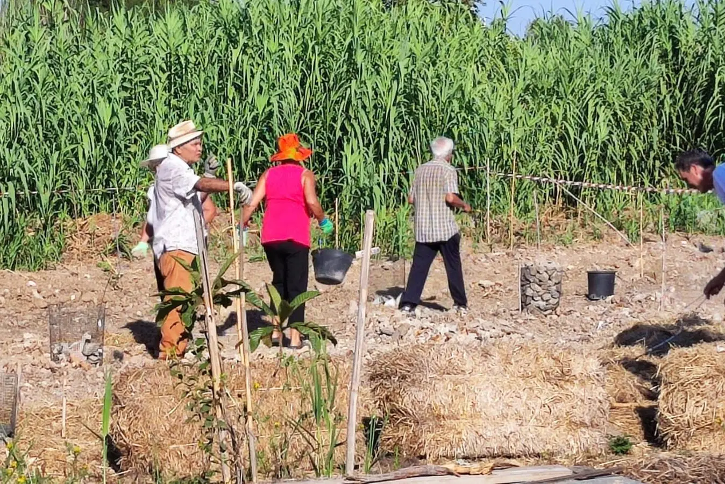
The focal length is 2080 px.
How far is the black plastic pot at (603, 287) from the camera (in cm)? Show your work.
Endpoints: (601, 270), (601, 299)
Real span ≈ 27.2 cm
Span in pixels = 299 - 270 = 29 px
Distance = focal length × real span / span in pixels = 2080 × 27.2 / 29 = 1950.9 cm
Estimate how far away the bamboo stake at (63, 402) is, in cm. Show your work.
Endpoints: (64, 374), (63, 438)
Real span ≈ 35.4 cm
Span in pixels = √((64 - 63)² + (438 - 374)²) = 64 px
Distance = focal length × real span / span in pixels = 2080 × 35.4 / 64 = 1150.5 cm
